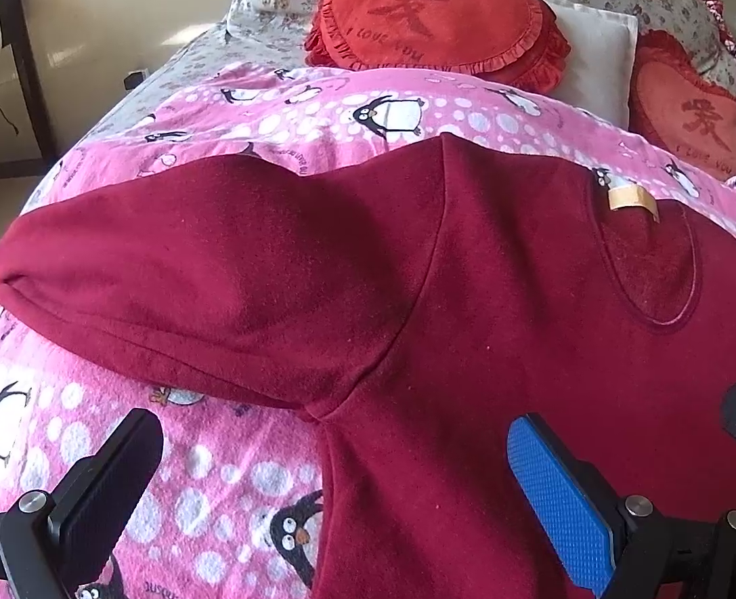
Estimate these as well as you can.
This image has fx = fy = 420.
Operator: So how far away from us is the spot at pixel (171, 242) in this picture (meters)?
Robot: Roughly 0.201 m.
Operator: Which one is more distant from the lens: the spot at pixel (680, 311) or the spot at pixel (201, 145)?
Robot: The spot at pixel (201, 145) lies farther out.
Operator: How far into the scene is the spot at pixel (185, 328), counting from the camera (meters)?
Robot: Approximately 0.199 m.
Operator: How far does the spot at pixel (17, 143) lie from the point of view of this shot (meters)?
Robot: I'd estimate 1.200 m.
Operator: how far the spot at pixel (680, 311) from the spot at pixel (17, 143)
Use meters.
Robot: 2.048 m
Operator: What distance separates the spot at pixel (353, 504) from the camera (meters)?
Robot: I'd say 0.168 m.
Operator: The spot at pixel (399, 164) is how far from the camera (meters)?
Robot: Close to 0.229 m.
